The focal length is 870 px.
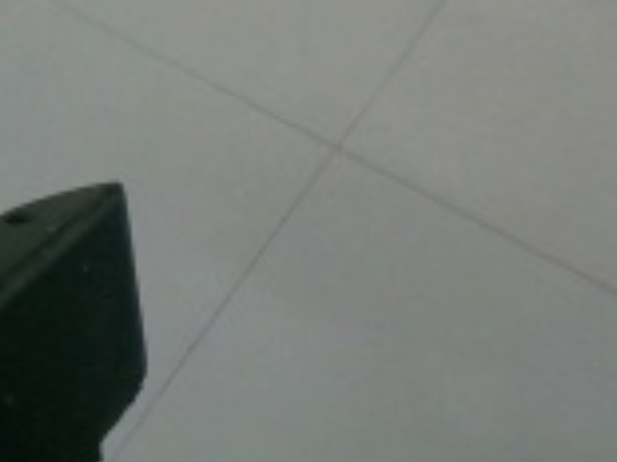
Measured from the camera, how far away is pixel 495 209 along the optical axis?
0.194 metres

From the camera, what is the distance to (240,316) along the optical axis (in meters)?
0.202

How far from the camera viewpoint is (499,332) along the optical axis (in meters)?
0.183

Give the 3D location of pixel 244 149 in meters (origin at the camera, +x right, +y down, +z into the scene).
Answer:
(-0.015, -0.020, 0.219)

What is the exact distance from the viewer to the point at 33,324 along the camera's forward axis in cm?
8.1

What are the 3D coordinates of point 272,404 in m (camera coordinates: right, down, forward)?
(-0.007, 0.037, 0.192)

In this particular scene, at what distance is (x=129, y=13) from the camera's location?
0.247 metres

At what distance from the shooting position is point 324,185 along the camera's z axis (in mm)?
209

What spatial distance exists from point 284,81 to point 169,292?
59mm

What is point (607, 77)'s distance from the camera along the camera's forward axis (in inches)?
7.78

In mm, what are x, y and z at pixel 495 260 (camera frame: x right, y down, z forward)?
(41, 7, 189)

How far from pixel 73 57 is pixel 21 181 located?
37 millimetres

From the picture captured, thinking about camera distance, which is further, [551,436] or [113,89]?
[113,89]

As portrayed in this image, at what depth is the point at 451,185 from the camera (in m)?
0.199

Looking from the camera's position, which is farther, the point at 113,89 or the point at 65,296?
the point at 113,89

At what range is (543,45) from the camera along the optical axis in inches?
8.11

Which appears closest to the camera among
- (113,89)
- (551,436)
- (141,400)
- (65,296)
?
(65,296)

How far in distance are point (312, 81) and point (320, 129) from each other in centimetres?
1.4

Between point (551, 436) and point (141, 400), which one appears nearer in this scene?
point (551, 436)

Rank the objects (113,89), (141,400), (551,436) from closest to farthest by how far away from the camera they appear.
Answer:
(551,436) → (141,400) → (113,89)

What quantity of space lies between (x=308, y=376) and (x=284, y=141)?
59 millimetres

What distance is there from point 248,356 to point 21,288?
122 mm
